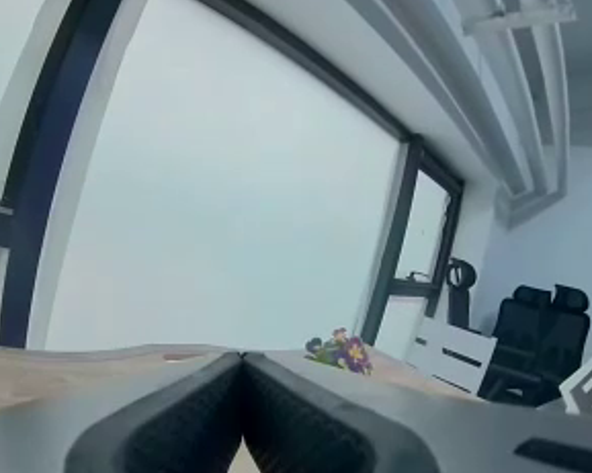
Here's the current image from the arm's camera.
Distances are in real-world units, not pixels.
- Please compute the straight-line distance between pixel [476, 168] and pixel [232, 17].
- 183.5 centimeters.
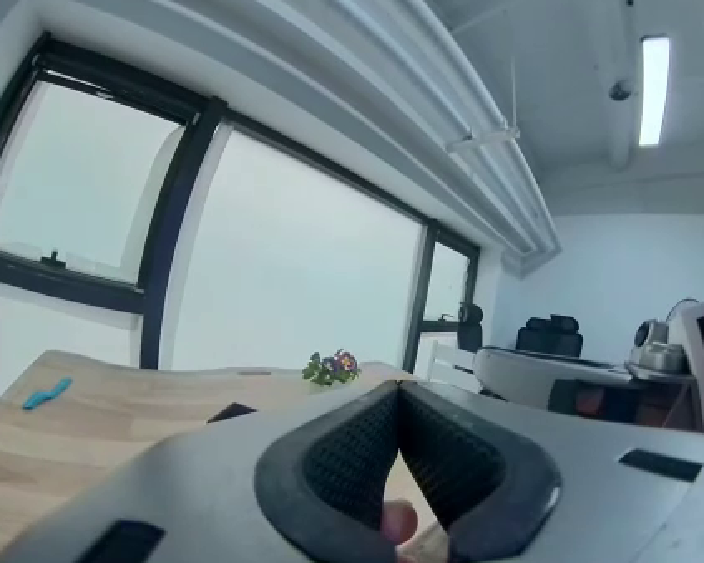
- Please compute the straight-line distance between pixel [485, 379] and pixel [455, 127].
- 130.6 centimeters.
